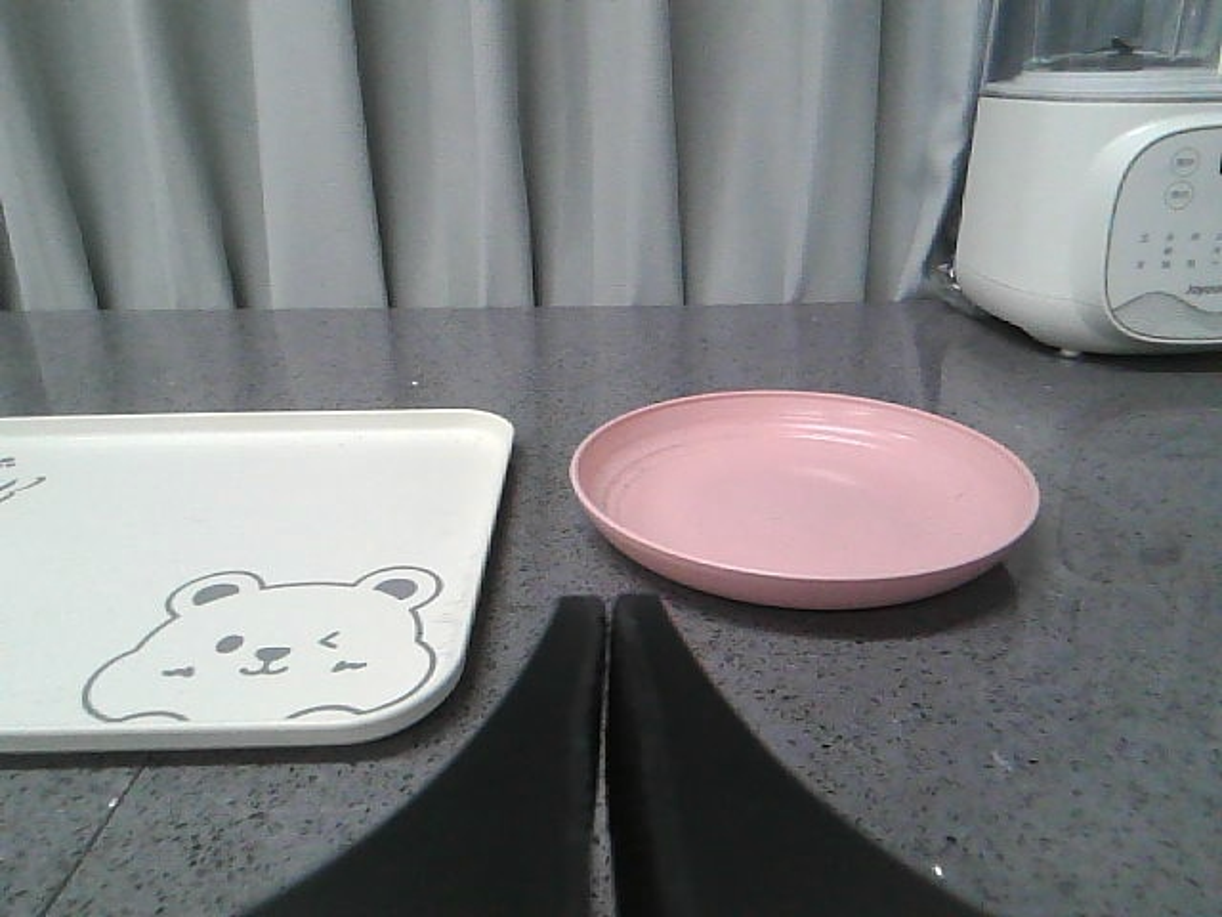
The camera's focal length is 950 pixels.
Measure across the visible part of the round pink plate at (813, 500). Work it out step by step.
Real size ≈ 18.6 cm
Endpoints: (581, 500), (1037, 500)
Size in pixels = 1037 - 581 = 456 px
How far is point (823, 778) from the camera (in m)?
0.281
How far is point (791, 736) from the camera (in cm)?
29.8
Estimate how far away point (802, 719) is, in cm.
30.5
